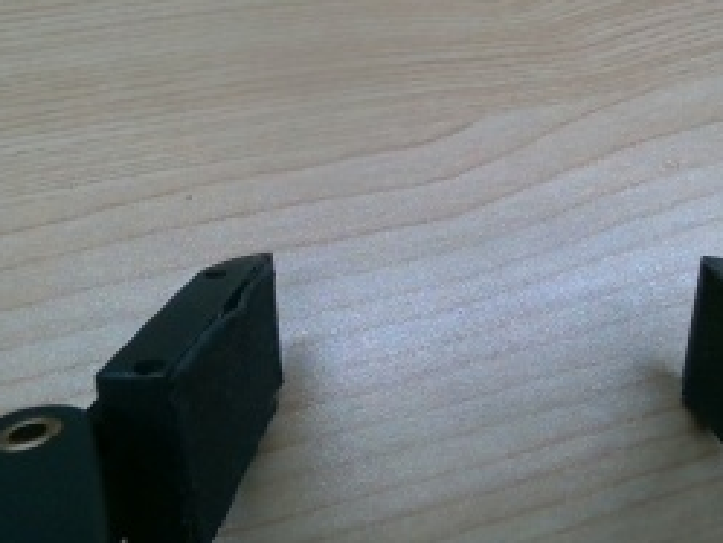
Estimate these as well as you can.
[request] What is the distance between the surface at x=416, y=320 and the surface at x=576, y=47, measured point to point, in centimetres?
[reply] approx. 7.9 centimetres
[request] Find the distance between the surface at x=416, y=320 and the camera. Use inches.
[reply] approx. 4.5 inches
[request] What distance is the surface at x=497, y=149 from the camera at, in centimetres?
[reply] approx. 13.0 centimetres
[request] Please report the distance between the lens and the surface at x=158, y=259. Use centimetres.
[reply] approx. 12.4 centimetres
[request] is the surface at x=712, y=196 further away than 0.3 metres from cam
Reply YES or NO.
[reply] NO
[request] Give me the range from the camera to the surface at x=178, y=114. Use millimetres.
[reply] approx. 141 millimetres
